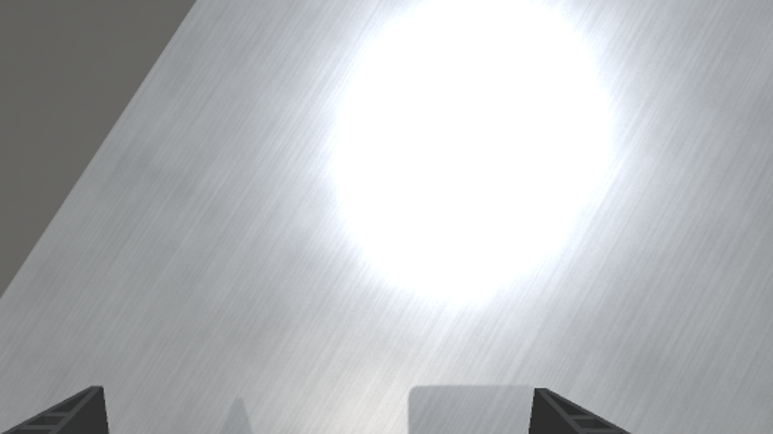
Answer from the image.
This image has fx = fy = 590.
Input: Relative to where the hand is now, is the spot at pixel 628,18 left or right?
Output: right
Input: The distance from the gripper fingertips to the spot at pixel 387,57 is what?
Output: 20.1 centimeters
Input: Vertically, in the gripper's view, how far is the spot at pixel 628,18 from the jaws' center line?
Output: 10.5 centimeters up
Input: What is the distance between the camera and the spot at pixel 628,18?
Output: 26.4 centimeters
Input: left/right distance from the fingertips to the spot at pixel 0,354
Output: 15.2 centimeters to the left
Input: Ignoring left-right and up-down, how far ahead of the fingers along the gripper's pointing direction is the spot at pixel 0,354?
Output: 13.1 centimeters
